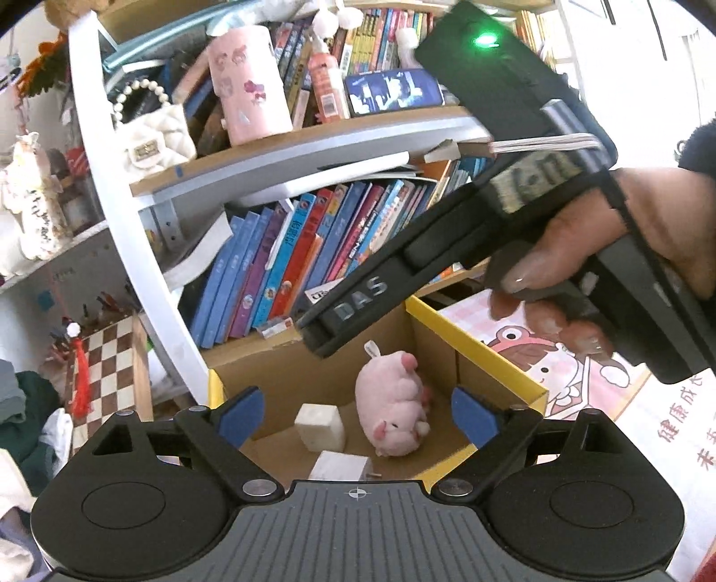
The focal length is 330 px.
<question>depth from camera for the spot at pixel [381, 89]</question>
<answer>16.7 inches</answer>
<question>i need the depth for the spot at pixel [108, 319]</question>
<answer>16.6 inches</answer>
<question>depth from camera for the spot at pixel [448, 367]</question>
<answer>12.9 inches</answer>
<question>Using depth, how far is the spot at pixel [104, 278] from the spot at pixel [381, 89]?</question>
<answer>25.7 inches</answer>
<question>What depth would a depth sensor at the camera report for the spot at pixel [104, 278]?</question>
<answer>22.2 inches</answer>
<question>How much farther into the scene does the spot at pixel [473, 134] lie than the spot at pixel [125, 168]?</question>
<answer>16.5 inches</answer>
